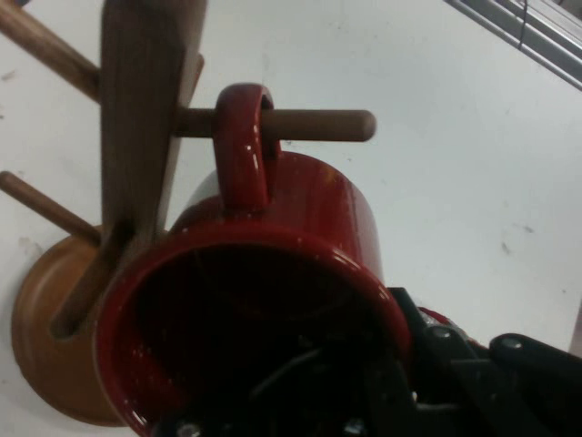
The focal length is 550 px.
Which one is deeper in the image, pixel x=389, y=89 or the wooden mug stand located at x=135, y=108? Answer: My answer is pixel x=389, y=89.
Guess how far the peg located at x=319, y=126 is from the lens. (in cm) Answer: The camera is 16 centimetres from the peg located at x=319, y=126.
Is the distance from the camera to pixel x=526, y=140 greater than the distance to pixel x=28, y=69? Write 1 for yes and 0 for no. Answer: 1
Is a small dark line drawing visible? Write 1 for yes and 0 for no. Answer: 0
